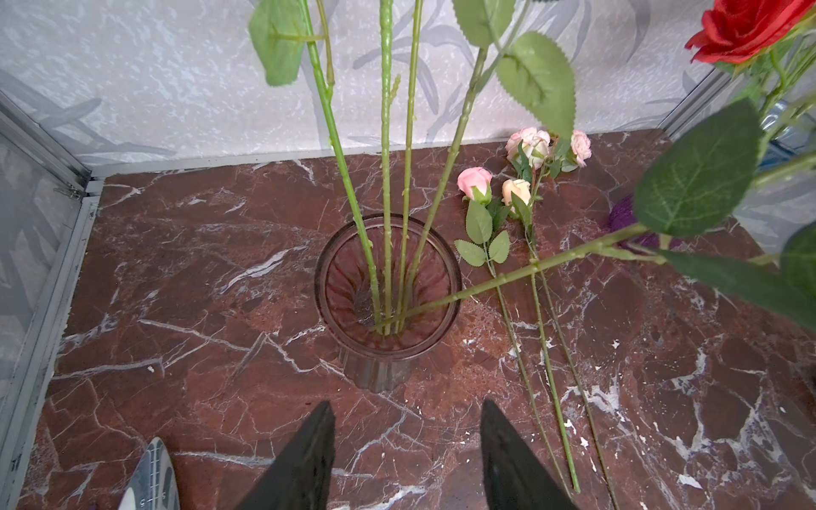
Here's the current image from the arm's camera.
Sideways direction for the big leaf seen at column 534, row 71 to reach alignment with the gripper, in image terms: left.
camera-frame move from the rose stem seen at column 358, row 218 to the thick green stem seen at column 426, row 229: 4.7 centimeters right, 0.6 centimeters down and 0.7 centimeters forward
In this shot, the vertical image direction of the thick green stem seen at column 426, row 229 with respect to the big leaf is down.
